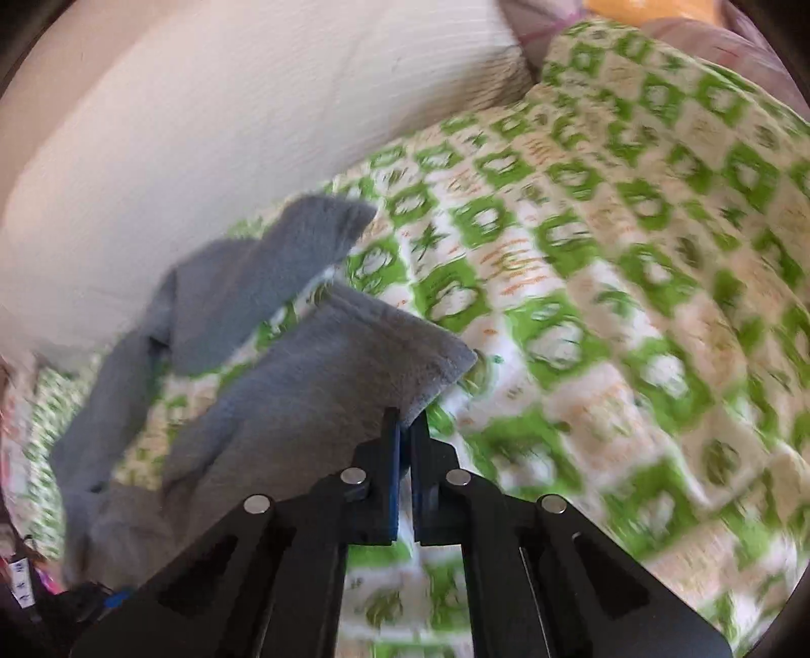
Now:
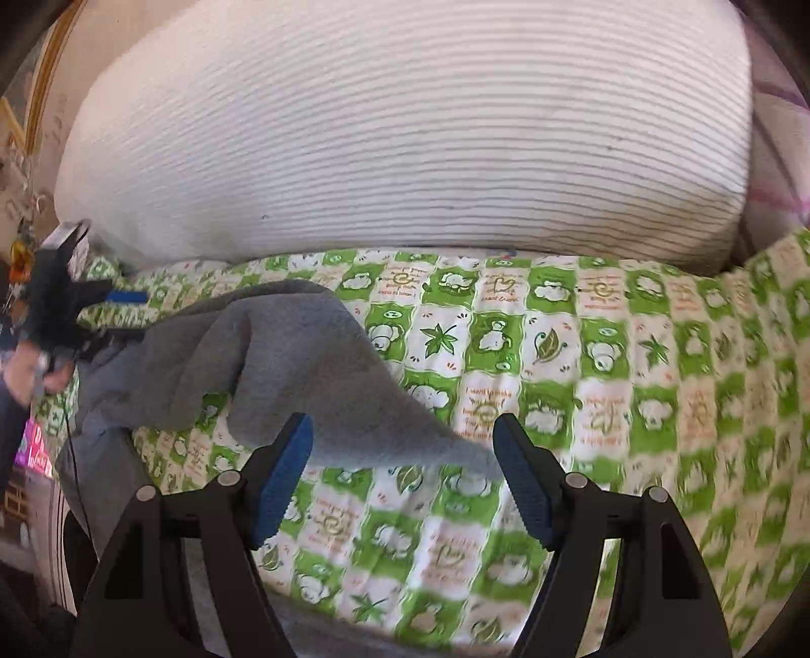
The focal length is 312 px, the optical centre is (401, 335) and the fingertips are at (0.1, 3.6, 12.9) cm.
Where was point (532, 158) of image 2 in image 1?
[348, 99]
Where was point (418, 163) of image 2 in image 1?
[274, 142]
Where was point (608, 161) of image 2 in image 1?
[398, 75]
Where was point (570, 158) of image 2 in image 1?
[372, 87]
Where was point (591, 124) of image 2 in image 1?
[376, 59]
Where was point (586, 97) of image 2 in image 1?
[367, 44]
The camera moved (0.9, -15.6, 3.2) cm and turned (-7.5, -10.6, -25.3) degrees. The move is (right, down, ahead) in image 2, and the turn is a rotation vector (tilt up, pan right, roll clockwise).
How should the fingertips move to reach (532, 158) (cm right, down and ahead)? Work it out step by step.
Match in image 1: (348, 99)
Lens distortion: too large to triangulate
Estimated depth: about 21.1 cm
Right of the camera: about 10.9 cm
Down from the camera: about -14.7 cm
From the fingertips = (right, down, depth) - fingertips = (10.9, -14.7, 21.1) - (0.1, 3.6, 12.9) = (10.8, -18.3, 8.2) cm
Would closing now pinch that exact spot? no
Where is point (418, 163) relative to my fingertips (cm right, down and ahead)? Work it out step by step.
Match in image 1: (274, 142)
Lens distortion: too large to triangulate
Estimated depth: about 25.0 cm
Right of the camera: about 1.6 cm
Down from the camera: about -15.4 cm
From the fingertips = (right, down, depth) - fingertips = (1.6, -15.4, 25.0) - (0.1, 3.6, 12.9) = (1.5, -19.0, 12.1) cm
Would closing now pinch that exact spot? no
